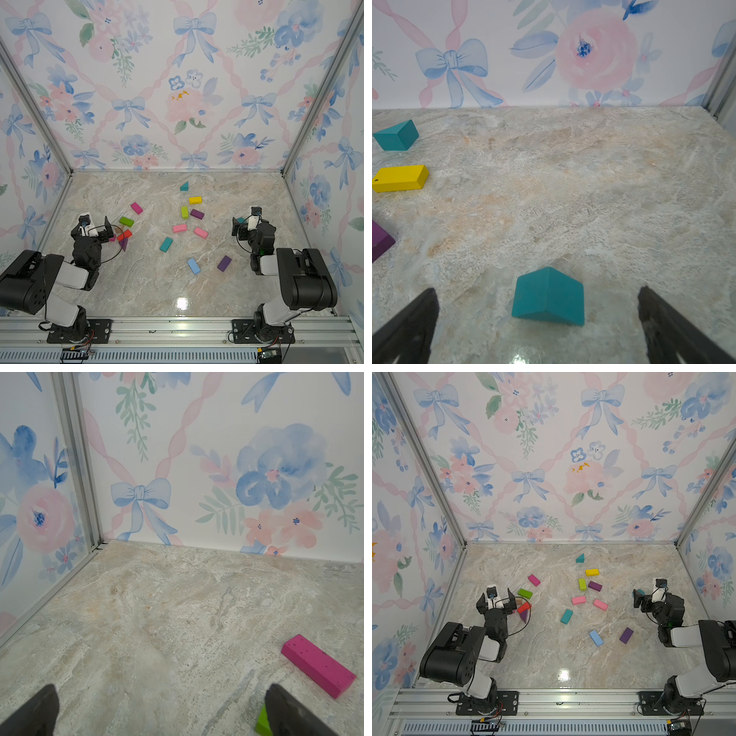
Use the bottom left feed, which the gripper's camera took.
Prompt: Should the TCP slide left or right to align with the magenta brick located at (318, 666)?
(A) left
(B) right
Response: B

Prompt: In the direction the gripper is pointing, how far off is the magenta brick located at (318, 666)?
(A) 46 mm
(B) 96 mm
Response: B

